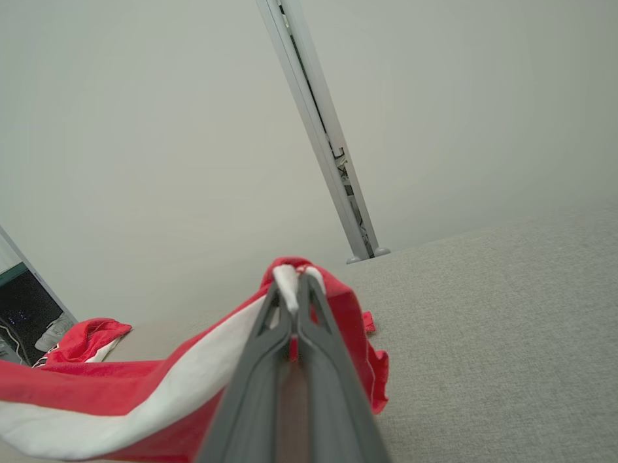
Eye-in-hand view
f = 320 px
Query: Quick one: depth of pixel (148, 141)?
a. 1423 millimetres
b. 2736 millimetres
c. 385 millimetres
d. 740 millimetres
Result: d. 740 millimetres
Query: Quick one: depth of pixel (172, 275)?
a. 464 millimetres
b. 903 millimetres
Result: b. 903 millimetres
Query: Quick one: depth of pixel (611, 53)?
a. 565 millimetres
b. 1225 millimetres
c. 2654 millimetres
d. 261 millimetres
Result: a. 565 millimetres
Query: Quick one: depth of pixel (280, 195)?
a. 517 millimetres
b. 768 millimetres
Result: b. 768 millimetres
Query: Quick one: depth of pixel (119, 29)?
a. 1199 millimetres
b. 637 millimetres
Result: b. 637 millimetres
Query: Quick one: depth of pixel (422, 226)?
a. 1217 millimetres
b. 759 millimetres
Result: b. 759 millimetres
